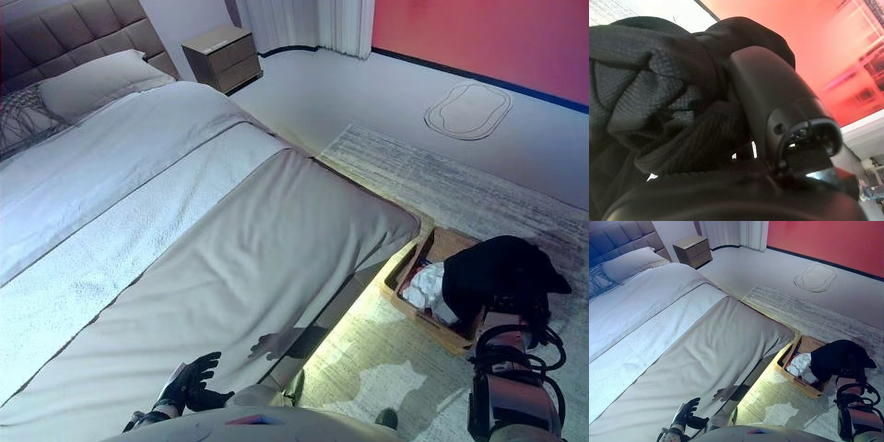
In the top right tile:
Along the camera's viewing axis, the black garment near (659,88) is 6.3 centimetres out.
Between the black garment near (659,88) and the spot at (655,95), the distance is 0.4 centimetres.
The picture puts the spot at (644,89) at a depth of 6.4 centimetres.
